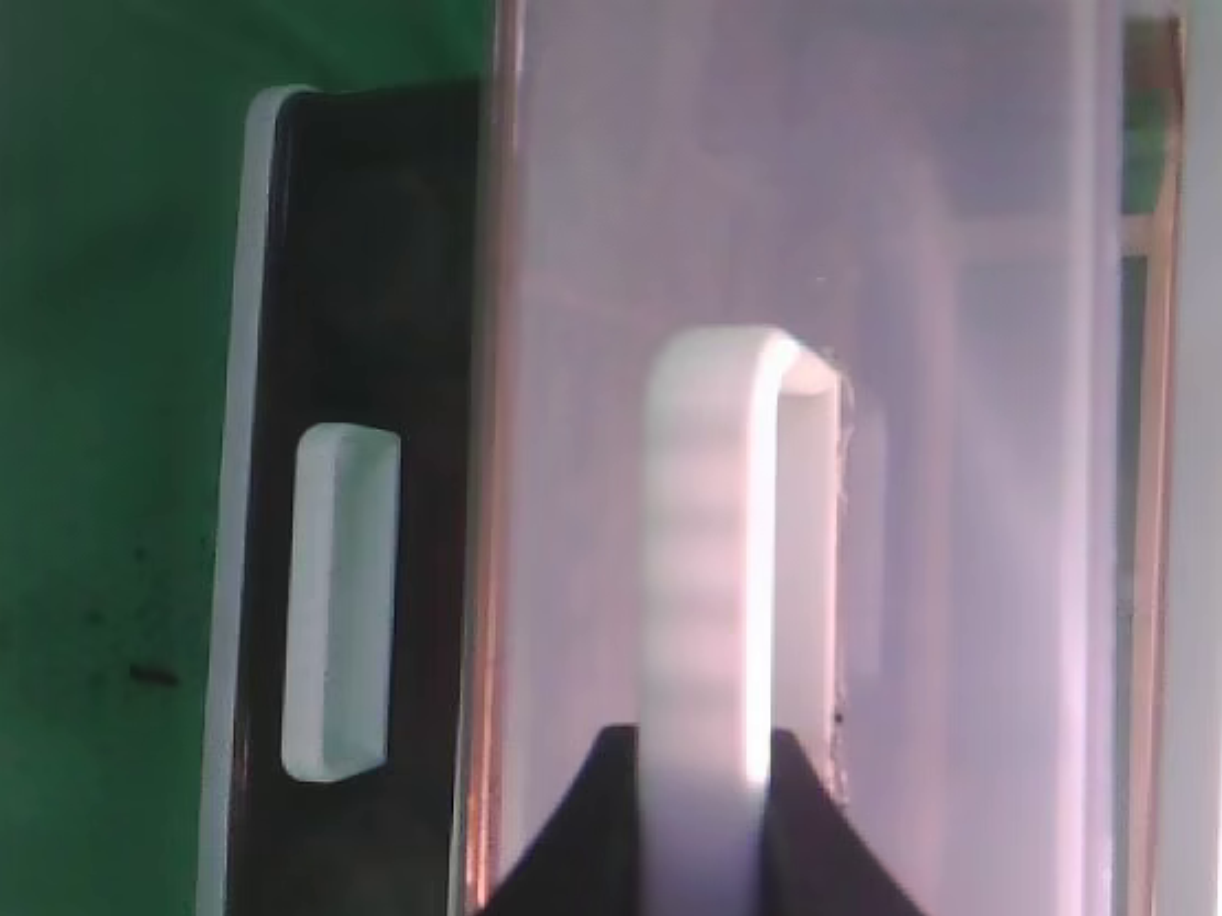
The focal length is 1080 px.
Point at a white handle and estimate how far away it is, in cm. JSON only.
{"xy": [348, 463], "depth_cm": 34.4}
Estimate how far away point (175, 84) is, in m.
0.373
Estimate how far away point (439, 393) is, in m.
0.358
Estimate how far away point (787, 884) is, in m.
0.086
